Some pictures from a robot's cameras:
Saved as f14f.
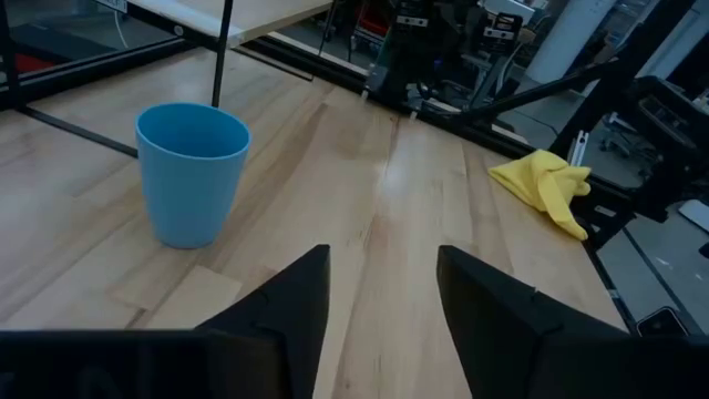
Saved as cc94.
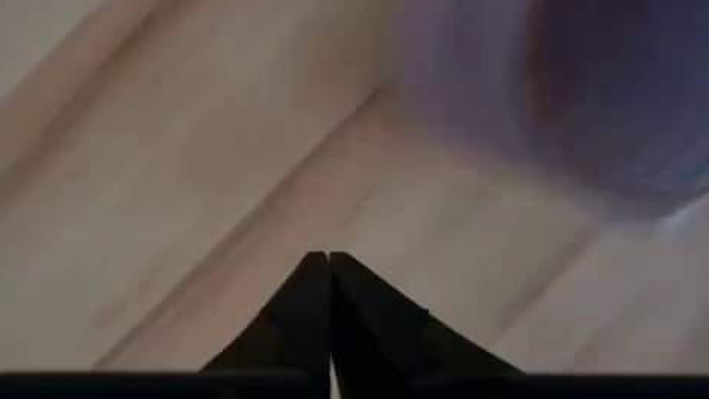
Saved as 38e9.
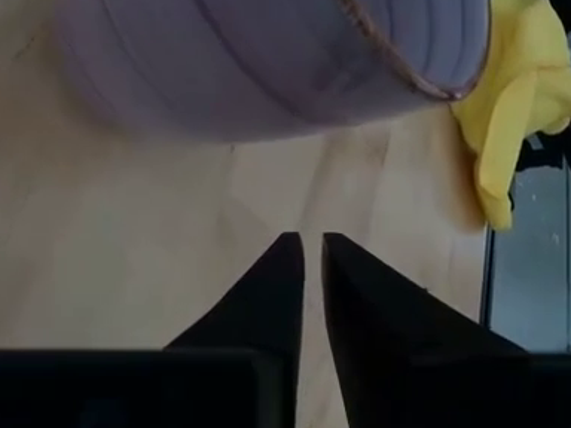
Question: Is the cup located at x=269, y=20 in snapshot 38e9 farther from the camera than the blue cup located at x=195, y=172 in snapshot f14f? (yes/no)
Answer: No

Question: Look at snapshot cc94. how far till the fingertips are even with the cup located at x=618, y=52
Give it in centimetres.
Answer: 13.7

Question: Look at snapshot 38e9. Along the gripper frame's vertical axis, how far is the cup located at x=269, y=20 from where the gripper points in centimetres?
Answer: 5.2 up

